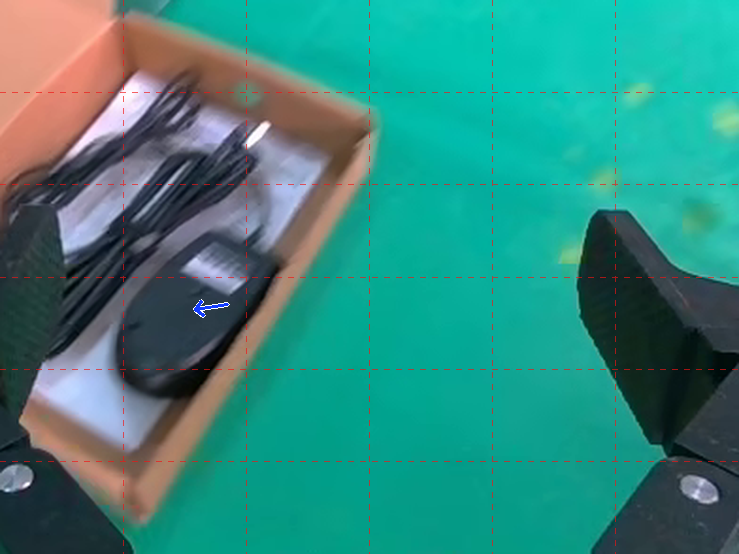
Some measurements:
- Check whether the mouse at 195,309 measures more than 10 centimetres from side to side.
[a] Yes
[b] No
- b
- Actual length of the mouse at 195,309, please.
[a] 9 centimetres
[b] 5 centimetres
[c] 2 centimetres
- a
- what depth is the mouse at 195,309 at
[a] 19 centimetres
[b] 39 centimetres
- b
